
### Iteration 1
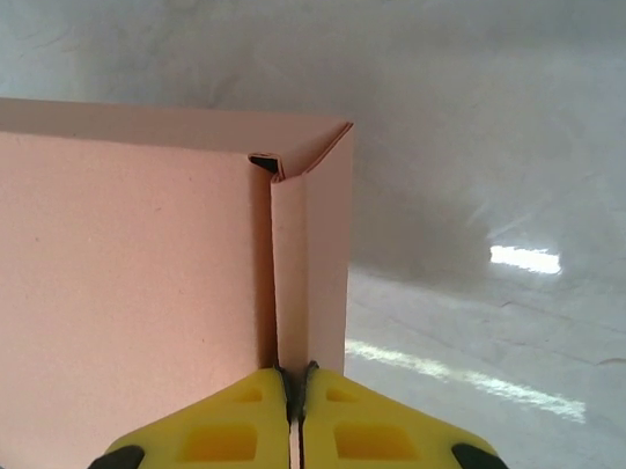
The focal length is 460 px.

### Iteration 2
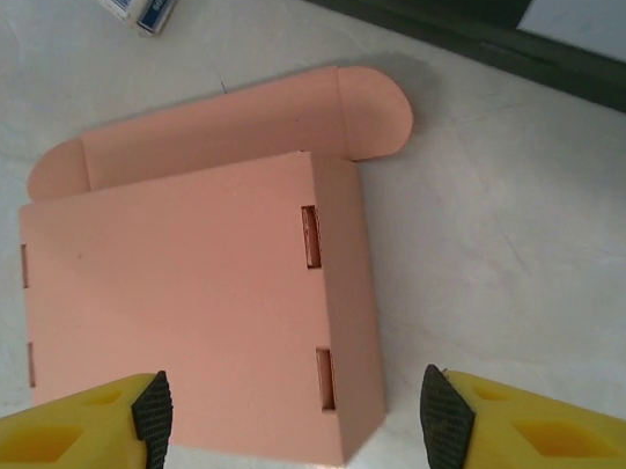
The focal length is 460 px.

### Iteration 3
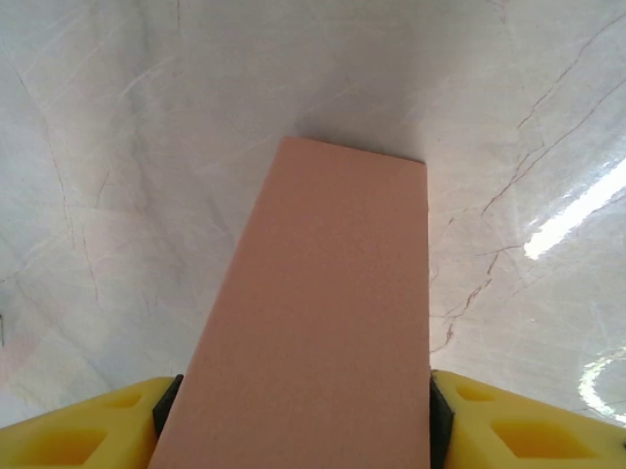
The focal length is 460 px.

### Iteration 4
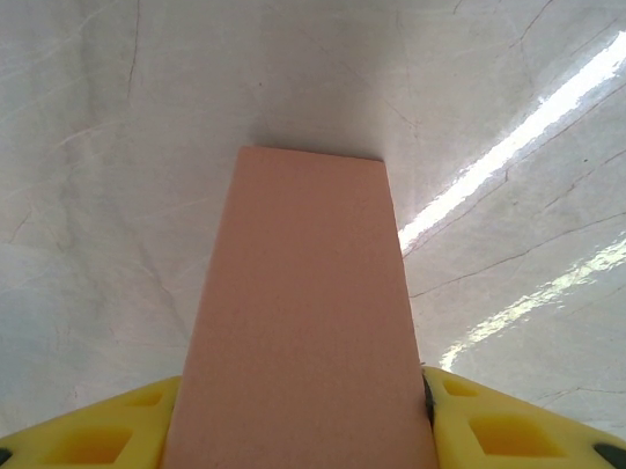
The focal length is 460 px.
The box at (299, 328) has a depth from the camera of 8 centimetres.
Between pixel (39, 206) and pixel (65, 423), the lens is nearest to pixel (65, 423).
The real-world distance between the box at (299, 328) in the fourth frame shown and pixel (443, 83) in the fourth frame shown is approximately 7 centimetres.
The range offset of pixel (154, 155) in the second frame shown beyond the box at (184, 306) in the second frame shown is 6 centimetres.
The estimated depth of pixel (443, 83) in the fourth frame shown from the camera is 11 centimetres.
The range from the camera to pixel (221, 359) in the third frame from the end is 16 centimetres.
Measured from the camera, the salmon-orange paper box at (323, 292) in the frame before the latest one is 9 centimetres away.
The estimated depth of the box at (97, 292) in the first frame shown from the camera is 10 centimetres.
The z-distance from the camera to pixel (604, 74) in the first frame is 12 centimetres.
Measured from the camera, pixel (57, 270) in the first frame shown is 10 centimetres away.
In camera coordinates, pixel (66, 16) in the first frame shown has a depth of 18 centimetres.
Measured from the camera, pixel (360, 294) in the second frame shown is 17 centimetres away.
